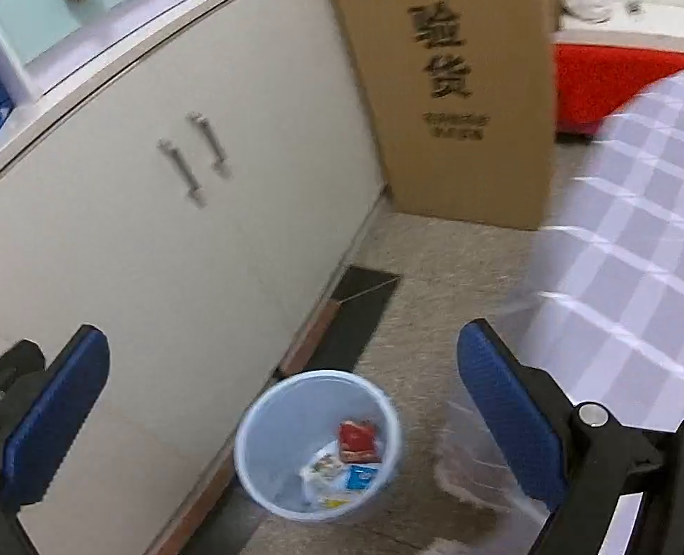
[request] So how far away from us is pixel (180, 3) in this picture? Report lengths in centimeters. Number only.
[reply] 62
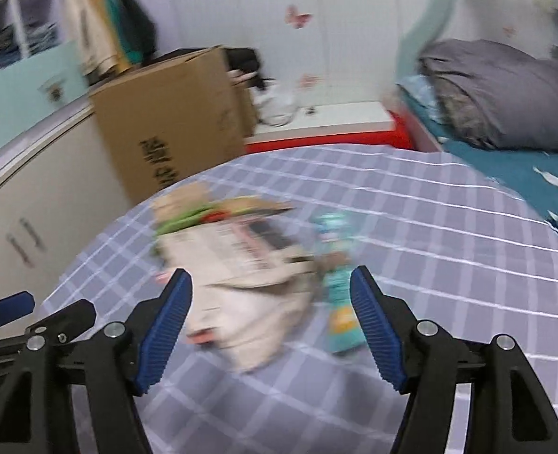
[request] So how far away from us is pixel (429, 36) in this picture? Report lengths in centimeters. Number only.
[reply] 110
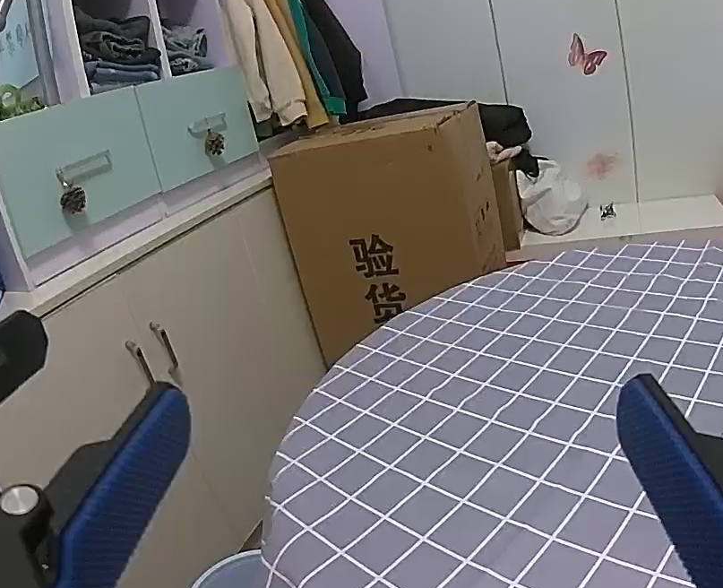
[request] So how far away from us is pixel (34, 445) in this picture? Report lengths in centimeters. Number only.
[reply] 74
